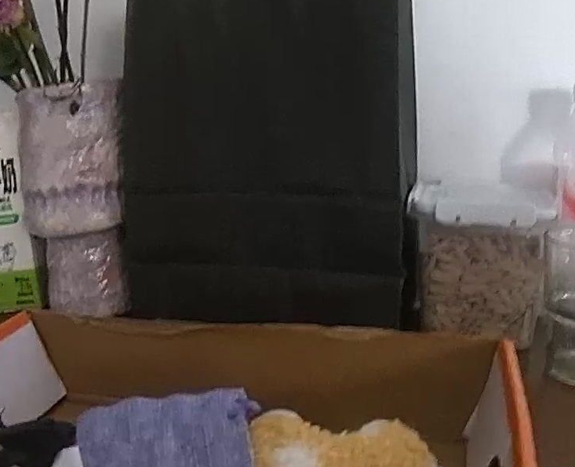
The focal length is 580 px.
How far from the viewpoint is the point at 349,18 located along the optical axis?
1.418ft

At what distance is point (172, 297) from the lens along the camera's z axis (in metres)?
0.534

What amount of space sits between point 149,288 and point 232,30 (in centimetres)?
24.6

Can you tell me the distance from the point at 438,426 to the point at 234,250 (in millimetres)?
246

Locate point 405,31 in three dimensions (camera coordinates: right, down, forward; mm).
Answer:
(90, -165, 446)

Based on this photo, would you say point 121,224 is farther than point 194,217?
Yes

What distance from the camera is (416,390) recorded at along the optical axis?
1.081 feet

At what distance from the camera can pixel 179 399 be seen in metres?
0.279

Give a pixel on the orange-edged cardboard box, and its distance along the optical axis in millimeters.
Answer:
(517, 406), 234 millimeters

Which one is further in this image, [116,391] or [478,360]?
[116,391]

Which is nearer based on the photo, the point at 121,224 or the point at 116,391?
the point at 116,391

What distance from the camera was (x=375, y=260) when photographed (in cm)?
46.4

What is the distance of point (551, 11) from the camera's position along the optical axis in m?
0.482

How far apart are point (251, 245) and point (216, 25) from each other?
19.5cm

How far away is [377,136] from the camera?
44.0 cm

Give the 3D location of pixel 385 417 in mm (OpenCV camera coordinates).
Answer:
(59, 112, 339)

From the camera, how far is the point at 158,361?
14.75 inches

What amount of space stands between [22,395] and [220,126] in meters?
0.268
